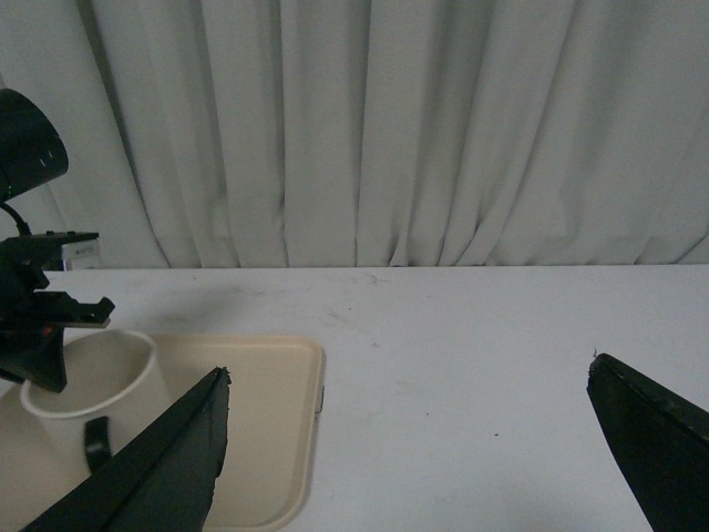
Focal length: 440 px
wrist camera vertical offset from the gripper's centerline to the mug at x=109, y=412
I need it in millimeters.
=> down 167 mm
How far from the camera would you say the mug at x=109, y=412 is, in millimeters?
=> about 303 mm
How far is the mug at x=109, y=412 laterally from where the fingertips are, in millimeters?
=> left 179 mm
